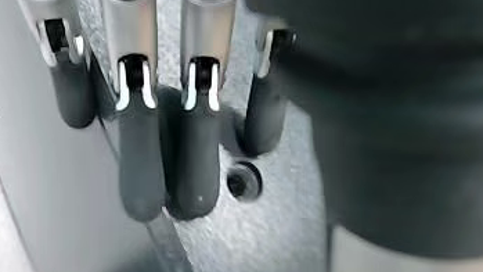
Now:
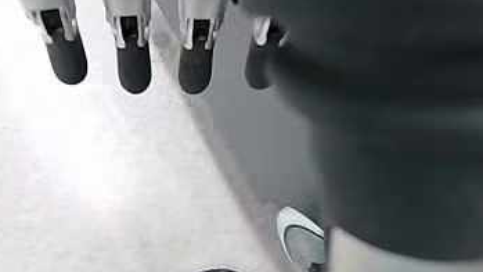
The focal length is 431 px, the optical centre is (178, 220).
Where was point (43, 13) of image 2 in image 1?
on the gripper
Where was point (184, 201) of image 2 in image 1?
out of view
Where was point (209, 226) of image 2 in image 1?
out of view
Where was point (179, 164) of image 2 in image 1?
out of view
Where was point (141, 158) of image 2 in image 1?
out of view
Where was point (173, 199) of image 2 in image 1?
out of view
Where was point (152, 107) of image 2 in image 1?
out of view
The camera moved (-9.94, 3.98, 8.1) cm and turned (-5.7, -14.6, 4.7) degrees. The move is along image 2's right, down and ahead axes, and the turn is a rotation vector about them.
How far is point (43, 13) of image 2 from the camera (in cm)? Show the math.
Same point in image 1: it moves with the camera, so can't triangulate
Estimated depth ≈ 13.8 cm
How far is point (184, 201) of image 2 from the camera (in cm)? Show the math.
Same point in image 1: out of view, so can't triangulate
Estimated depth ≈ 47.2 cm
